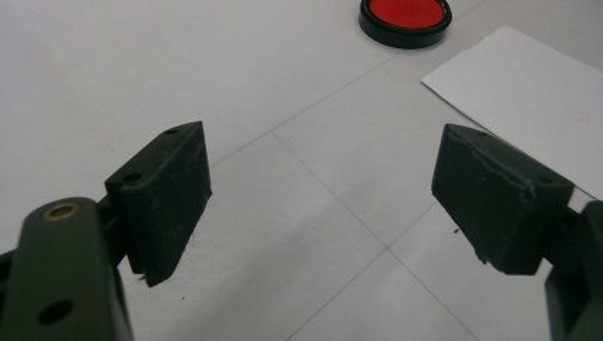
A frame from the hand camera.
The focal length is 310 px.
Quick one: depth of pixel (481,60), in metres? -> Close to 0.220 m.
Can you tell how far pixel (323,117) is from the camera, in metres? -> I'd estimate 0.189 m.
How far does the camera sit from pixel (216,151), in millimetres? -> The camera is 174 mm from pixel (216,151).
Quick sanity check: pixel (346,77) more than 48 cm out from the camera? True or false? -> false
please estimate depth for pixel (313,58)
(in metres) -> Depth: 0.219 m.
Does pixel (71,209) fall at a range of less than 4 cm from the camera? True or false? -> false
